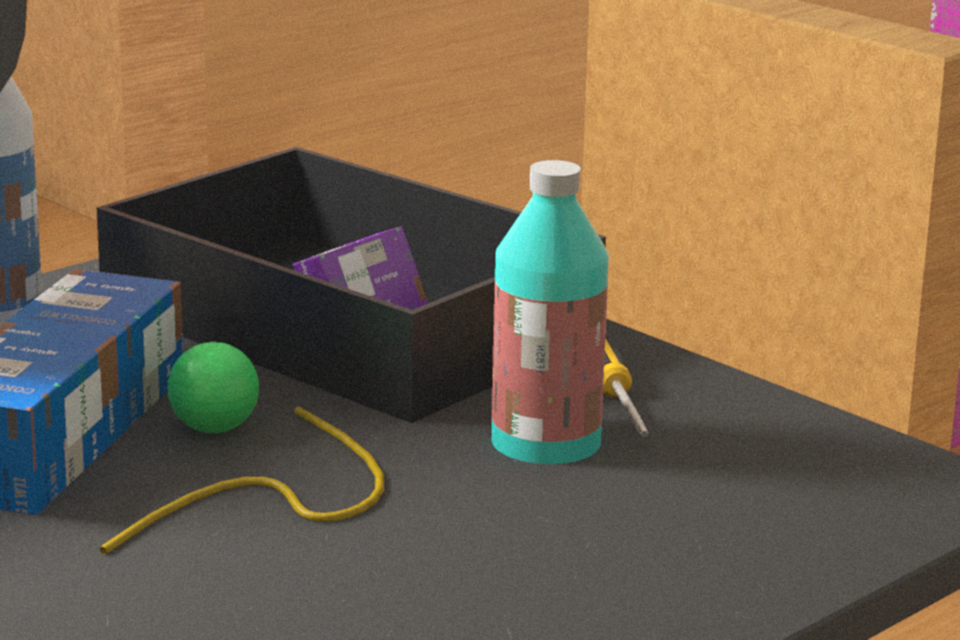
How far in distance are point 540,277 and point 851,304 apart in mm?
1411

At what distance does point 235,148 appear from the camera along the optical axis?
422.2 cm

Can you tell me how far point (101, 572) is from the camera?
122.0 centimetres

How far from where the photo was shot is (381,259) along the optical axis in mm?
1516

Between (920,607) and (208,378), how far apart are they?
1.470 ft

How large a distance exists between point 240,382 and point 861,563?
0.395 metres

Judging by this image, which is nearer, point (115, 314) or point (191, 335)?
point (115, 314)

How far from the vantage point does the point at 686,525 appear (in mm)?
1287

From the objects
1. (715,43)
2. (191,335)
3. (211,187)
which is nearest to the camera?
(191,335)

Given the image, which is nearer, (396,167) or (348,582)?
(348,582)

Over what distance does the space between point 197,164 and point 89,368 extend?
98.84 inches

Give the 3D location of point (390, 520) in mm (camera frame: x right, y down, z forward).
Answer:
(-52, 116, 1285)

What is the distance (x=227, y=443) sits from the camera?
1379 mm

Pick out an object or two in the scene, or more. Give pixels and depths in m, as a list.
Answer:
- bottle (550, 325): 1.326 m

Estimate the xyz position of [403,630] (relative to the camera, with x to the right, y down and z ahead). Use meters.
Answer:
(-0.040, 0.164, 1.167)

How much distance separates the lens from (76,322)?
138.0cm

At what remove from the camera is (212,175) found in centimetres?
163.6

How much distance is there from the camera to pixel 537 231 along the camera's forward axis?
4.331 ft
